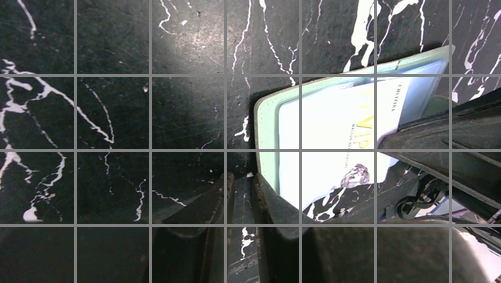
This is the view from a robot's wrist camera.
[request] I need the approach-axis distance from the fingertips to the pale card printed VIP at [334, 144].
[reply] 2.3 centimetres
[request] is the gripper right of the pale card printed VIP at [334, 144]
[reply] no
